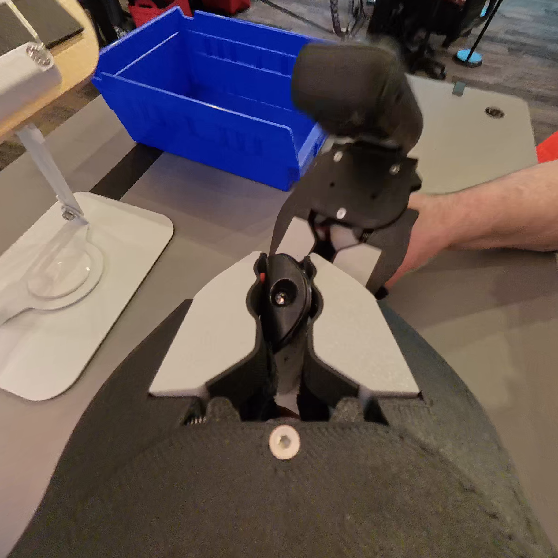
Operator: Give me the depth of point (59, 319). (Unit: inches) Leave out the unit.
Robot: 10.4
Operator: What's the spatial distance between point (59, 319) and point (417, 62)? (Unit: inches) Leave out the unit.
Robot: 101.5
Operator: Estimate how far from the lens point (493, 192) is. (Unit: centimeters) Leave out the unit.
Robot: 22.0
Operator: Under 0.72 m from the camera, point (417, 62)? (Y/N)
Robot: N
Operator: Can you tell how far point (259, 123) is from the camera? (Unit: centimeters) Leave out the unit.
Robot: 26.3
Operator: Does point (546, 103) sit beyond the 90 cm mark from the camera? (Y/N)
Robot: Y
